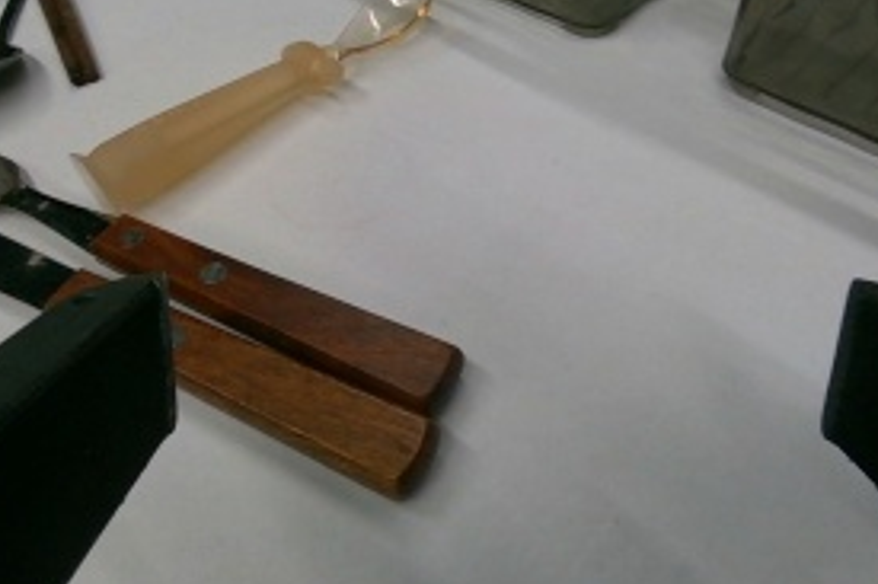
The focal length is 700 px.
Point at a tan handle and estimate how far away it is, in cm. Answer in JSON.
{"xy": [375, 441], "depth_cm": 12.9}
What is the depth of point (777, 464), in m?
0.13
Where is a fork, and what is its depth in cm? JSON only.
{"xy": [384, 355], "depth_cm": 14.2}
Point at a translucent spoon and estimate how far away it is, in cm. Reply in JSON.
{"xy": [151, 157], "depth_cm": 18.7}
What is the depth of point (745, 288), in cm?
15.5
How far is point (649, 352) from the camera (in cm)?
14.7
